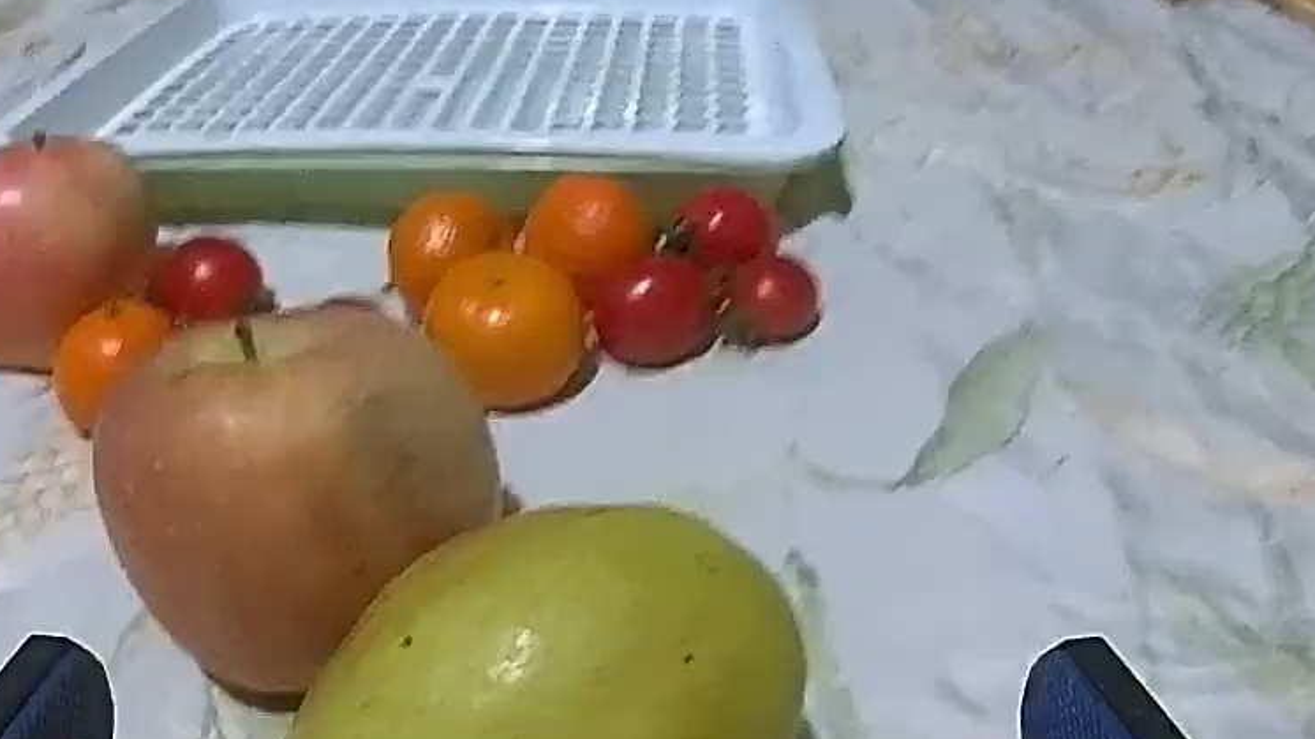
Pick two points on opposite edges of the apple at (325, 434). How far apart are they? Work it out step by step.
Actual span ≈ 7.0 cm
Endpoints: (143, 602), (427, 341)
Apparent span = √((427 − 143)² + (602 − 341)²) = 386 px
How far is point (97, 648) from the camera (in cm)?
20.2
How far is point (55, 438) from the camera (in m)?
0.264
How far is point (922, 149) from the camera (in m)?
0.397
